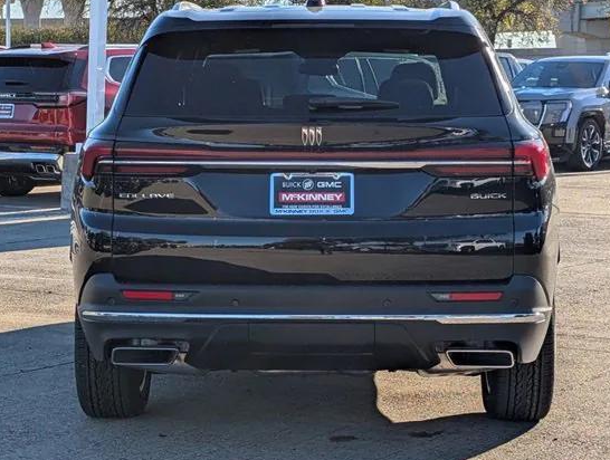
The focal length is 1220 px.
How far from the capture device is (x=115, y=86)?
16.0m

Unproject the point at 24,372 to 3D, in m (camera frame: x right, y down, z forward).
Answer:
(-1.53, 0.78, 6.66)

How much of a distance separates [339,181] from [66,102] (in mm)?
10490

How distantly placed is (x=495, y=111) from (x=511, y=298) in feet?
2.51

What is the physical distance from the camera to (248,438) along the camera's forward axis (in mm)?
5482

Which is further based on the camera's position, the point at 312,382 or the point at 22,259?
the point at 22,259

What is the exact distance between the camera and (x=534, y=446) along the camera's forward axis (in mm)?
5342

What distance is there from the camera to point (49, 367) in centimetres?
675

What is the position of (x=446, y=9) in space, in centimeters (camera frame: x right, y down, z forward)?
(63, -99, 546)

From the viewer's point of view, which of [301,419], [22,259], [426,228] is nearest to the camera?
[426,228]

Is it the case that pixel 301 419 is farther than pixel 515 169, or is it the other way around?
pixel 301 419

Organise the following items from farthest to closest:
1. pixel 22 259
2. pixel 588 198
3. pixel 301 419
1. pixel 588 198
2. pixel 22 259
3. pixel 301 419

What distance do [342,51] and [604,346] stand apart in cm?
302

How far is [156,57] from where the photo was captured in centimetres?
519

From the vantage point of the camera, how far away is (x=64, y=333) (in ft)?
25.1

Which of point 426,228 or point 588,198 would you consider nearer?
point 426,228

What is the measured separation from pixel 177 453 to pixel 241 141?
1.41 m

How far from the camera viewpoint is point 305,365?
4908 mm

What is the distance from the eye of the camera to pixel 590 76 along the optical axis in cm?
2073

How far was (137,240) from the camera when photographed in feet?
15.8

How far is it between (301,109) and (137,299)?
1001 millimetres

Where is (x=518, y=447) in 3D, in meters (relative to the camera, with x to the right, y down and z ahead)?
(0.93, 0.95, 5.33)

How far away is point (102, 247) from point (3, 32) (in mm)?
51658
